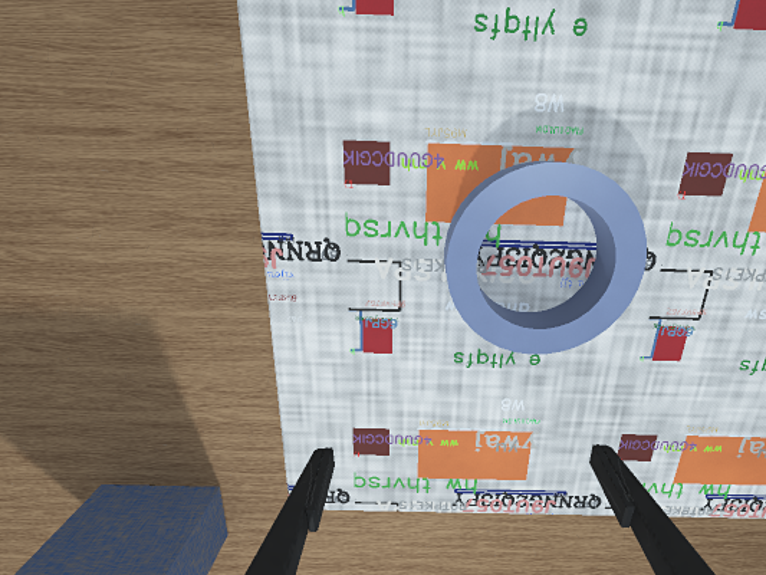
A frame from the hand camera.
1. The roll of tape at pixel column 598, row 288 — depth?
approximately 8.6 inches
2. The spot at pixel column 312, row 81 — depth?
approximately 7.8 inches
3. The spot at pixel column 758, row 302 — depth?
approximately 9.4 inches
4. The spot at pixel column 677, row 97 — depth?
approximately 7.9 inches
5. Gripper aimed at the roll of tape at pixel column 598, row 288, within 2 inches?
no
6. In the image, to point at the spot at pixel column 312, row 81, up or down for the end effector?
up
7. What move in the plane normal to the approach direction makes the tool tip face the spot at pixel column 677, row 97 head-on?
right by 5.0 inches and up by 4.0 inches
